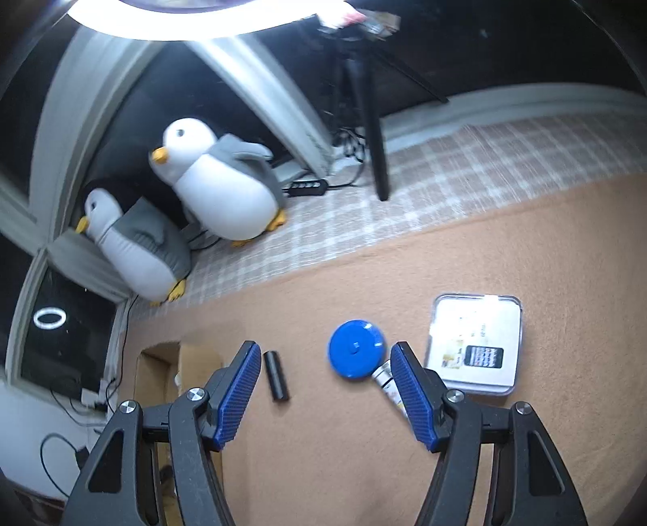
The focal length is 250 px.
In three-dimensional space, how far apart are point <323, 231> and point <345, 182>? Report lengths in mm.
I'd say 80 millimetres.
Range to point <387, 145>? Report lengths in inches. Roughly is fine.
Roughly 12 inches from the viewpoint.
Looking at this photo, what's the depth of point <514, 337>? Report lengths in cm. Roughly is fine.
The depth is 13 centimetres.
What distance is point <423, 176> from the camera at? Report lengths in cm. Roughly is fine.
It's about 26 centimetres away.
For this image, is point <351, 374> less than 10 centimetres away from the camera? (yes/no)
no
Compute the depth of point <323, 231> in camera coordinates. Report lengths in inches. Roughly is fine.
12 inches, roughly.
